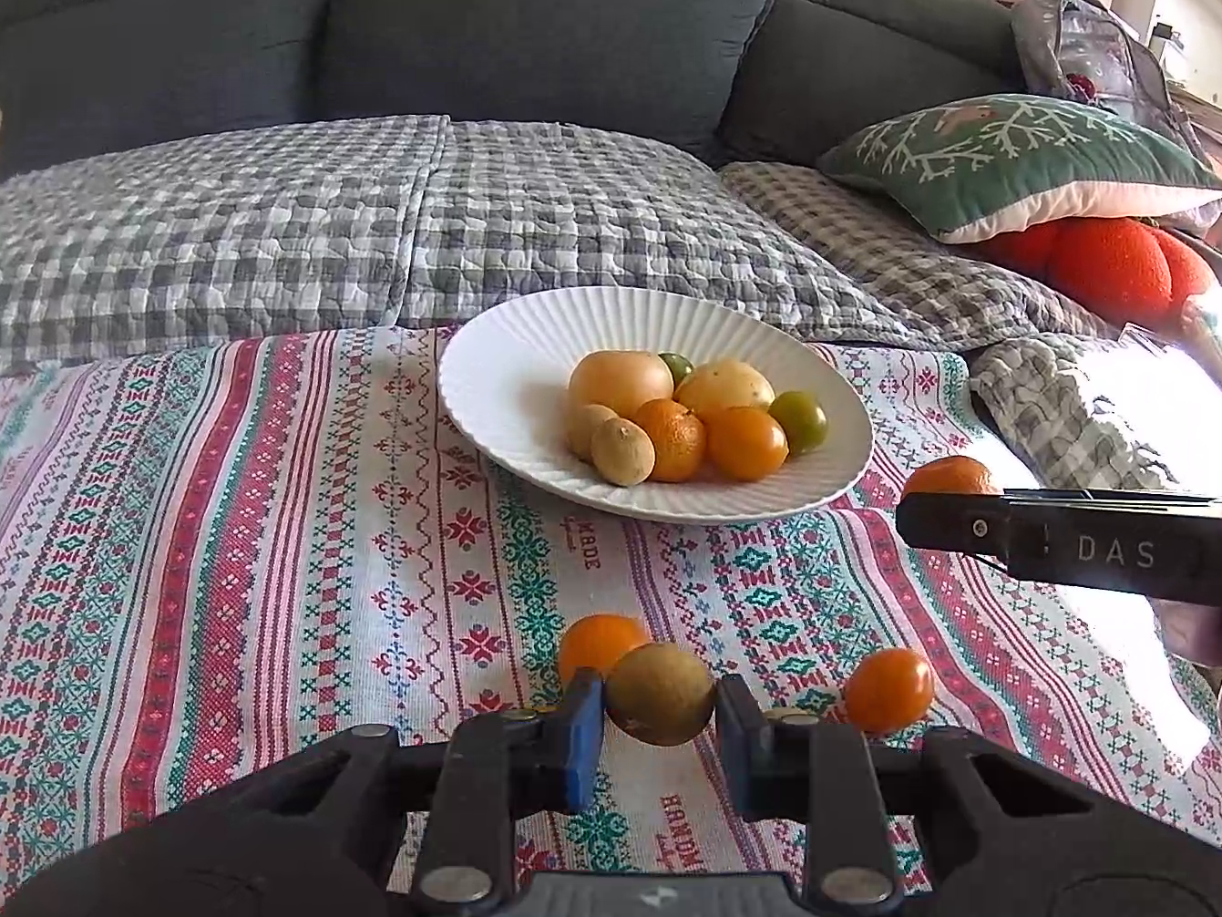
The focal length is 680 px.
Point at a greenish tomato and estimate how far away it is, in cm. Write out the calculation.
Pixel: (796, 410)
Edges: (785, 392), (816, 447)
Size in pixels = √((816 − 785)² + (447 − 392)²) = 63 px
Actual size ≈ 3.0 cm
Depth = focal length × actual size / size in pixels = 680 × 3.0 / 63 = 32.4 cm
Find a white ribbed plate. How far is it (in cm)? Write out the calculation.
Pixel: (508, 365)
Edges: (439, 364), (871, 447)
Size in pixels = √((871 − 439)² + (447 − 364)²) = 440 px
Actual size ≈ 20.7 cm
Depth = focal length × actual size / size in pixels = 680 × 20.7 / 440 = 32.0 cm
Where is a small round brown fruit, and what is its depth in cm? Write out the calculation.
Pixel: (660, 698)
Edges: (636, 737), (685, 651)
Size in pixels = √((685 − 636)² + (737 − 651)²) = 99 px
Actual size ≈ 2.2 cm
Depth = focal length × actual size / size in pixels = 680 × 2.2 / 99 = 15.1 cm
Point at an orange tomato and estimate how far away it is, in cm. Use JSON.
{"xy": [893, 686], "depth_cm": 22.8}
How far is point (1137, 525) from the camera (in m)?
0.12
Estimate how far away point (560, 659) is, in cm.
22.1
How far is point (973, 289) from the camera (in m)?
0.48
